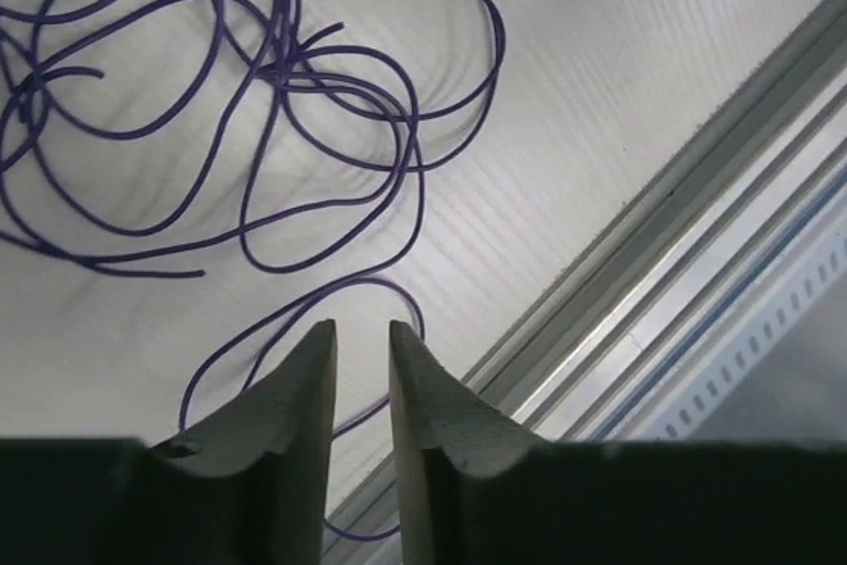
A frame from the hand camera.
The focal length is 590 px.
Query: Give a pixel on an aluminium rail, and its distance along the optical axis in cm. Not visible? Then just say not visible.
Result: (670, 243), 26.4 centimetres
